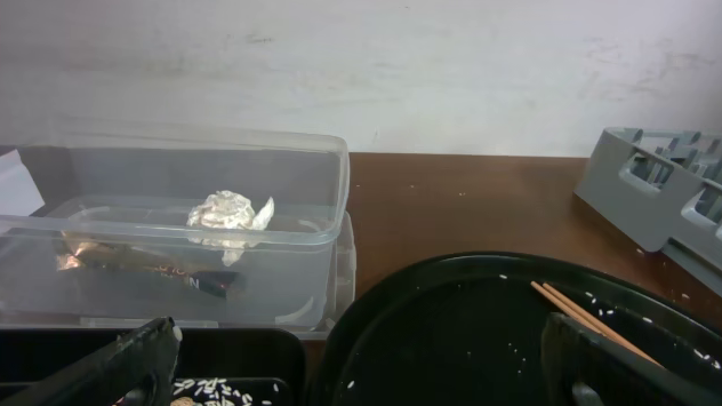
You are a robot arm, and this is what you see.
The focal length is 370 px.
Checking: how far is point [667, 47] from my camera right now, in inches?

roughly 24.3in

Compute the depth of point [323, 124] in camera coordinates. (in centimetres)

roughly 60.0cm

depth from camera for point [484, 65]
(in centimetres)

roughly 58.9cm

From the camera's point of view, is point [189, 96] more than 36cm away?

yes

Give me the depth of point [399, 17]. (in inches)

roughly 21.2in

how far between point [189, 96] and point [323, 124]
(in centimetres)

roughly 20.4cm

